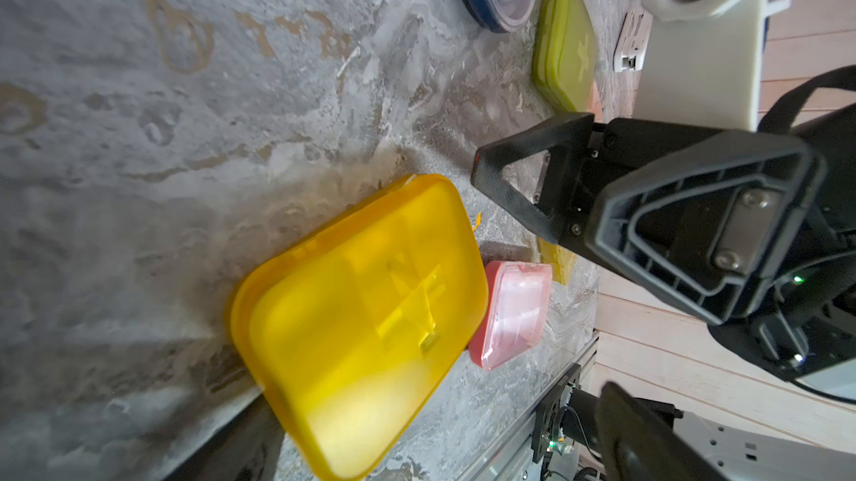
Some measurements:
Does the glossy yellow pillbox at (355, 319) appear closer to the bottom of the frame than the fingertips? No
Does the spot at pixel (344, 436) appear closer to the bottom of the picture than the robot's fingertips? Yes
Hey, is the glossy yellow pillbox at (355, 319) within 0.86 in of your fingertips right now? No
